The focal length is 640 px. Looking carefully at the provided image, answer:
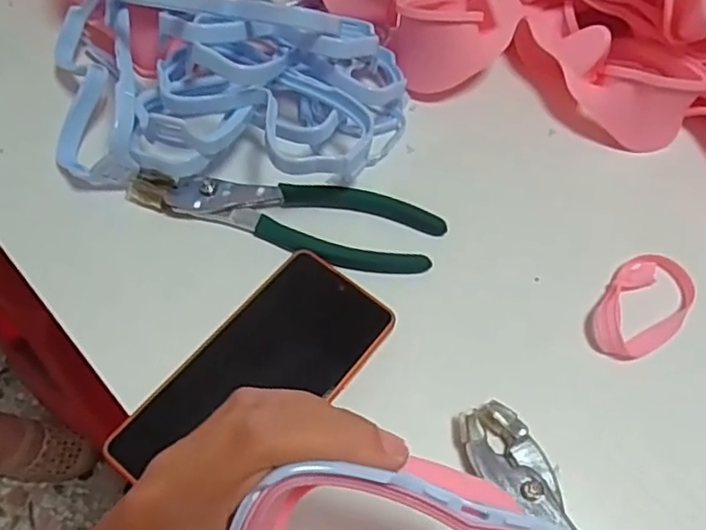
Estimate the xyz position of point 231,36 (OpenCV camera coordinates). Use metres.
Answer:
(-0.080, -0.151, 0.422)

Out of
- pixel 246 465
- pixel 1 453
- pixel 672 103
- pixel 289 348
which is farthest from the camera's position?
pixel 1 453

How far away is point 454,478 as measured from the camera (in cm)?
24.9

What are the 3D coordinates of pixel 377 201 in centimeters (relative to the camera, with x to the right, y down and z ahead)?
(1.6, -4.2, 42.5)

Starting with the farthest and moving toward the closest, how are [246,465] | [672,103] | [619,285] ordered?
[672,103] → [619,285] → [246,465]

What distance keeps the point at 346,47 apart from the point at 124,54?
14.5 cm

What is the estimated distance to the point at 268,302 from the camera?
1.252ft

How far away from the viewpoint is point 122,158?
40.0 cm

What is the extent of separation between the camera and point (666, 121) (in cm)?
46.0

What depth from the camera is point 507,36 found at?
0.476 m

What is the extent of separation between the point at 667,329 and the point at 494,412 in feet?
0.432

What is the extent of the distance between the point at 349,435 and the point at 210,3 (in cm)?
30.9

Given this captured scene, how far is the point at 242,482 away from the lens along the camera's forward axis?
0.194 meters

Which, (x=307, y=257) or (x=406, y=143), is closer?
(x=307, y=257)

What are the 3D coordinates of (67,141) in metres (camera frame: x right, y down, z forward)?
(-0.194, -0.084, 0.433)

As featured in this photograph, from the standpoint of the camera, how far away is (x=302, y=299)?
15.02 inches

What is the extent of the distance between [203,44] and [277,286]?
0.164m

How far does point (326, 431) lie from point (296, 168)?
21.9 centimetres

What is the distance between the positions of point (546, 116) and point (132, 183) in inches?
11.84

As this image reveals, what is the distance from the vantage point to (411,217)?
1.383 feet

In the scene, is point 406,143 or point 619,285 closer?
point 619,285

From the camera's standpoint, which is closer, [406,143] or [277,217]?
[277,217]

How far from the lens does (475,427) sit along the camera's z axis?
34.6 centimetres
